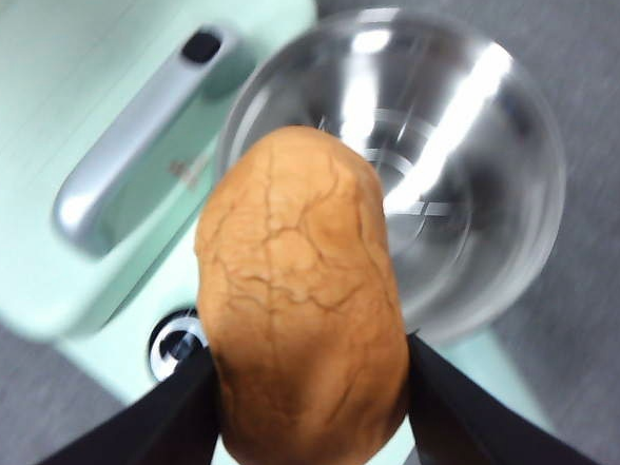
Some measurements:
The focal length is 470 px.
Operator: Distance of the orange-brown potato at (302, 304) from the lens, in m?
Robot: 0.100 m
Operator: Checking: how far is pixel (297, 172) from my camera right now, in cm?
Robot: 11.2 cm
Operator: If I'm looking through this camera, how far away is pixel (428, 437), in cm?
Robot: 9.7 cm
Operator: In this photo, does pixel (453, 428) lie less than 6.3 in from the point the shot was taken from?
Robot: yep
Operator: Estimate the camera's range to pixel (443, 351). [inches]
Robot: 13.1 in
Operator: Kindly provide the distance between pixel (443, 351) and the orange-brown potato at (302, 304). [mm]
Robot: 262 mm
